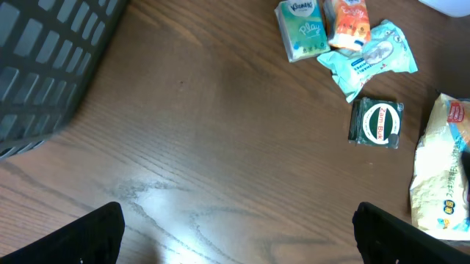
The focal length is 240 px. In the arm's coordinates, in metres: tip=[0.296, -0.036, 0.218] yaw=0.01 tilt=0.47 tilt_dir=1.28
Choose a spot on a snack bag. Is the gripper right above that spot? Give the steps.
Snack bag: at (346, 14)
Going straight down, the gripper lands at: (211, 155)
Offset right in the picture ≈ 0.161 m
Offset up in the picture ≈ 0.177 m
Picture right, in the arm's axes = (cos(yaw), sin(yaw)) = (cos(0.01), sin(0.01)) = (1.000, 0.010)
Picture up, in the arm's axes = (-sin(yaw), cos(yaw)) = (-0.010, 1.000)
Move = offset right * picture right + offset up * picture up = 0.161 * (1.000, 0.010) + 0.177 * (-0.010, 1.000) = (0.159, 0.179) m
New position = tip + move = (0.296, -0.036) + (0.159, 0.179) = (0.455, 0.143) m
Distance to move = sqrt(0.159^2 + 0.179^2) = 0.239 m
Lined up (within 0.02 m)? 0.239 >= 0.02, so no
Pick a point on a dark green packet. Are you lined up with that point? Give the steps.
Dark green packet: at (376, 116)
Going straight down, the gripper lands at: (211, 155)
Offset right in the picture ≈ 0.222 m
Offset up in the picture ≈ 0.055 m
Picture right, in the arm's axes = (cos(yaw), sin(yaw)) = (cos(0.01), sin(0.01)) = (1.000, 0.010)
Picture up, in the arm's axes = (-sin(yaw), cos(yaw)) = (-0.010, 1.000)
Move = offset right * picture right + offset up * picture up = 0.222 * (1.000, 0.010) + 0.055 * (-0.010, 1.000) = (0.221, 0.057) m
New position = tip + move = (0.296, -0.036) + (0.221, 0.057) = (0.517, 0.021) m
Distance to move = sqrt(0.221^2 + 0.057^2) = 0.228 m
Lined up (within 0.02 m)? 0.228 >= 0.02, so no
